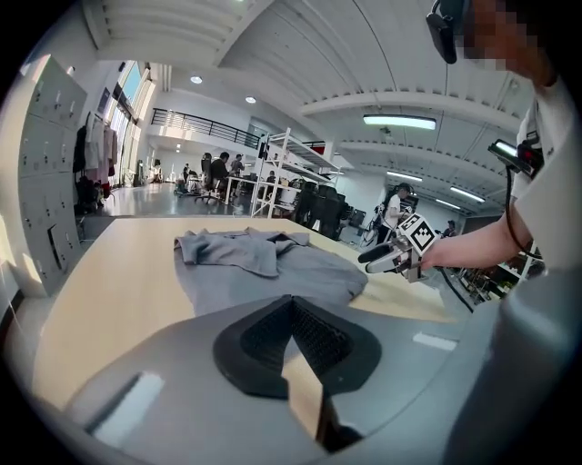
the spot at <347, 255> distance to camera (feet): 1.9
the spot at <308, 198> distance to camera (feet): 6.8
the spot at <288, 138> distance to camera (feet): 6.7
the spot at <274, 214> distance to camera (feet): 8.2
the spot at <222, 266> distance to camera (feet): 0.9
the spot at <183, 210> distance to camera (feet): 7.5
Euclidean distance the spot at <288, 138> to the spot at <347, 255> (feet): 7.2
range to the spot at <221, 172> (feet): 9.6
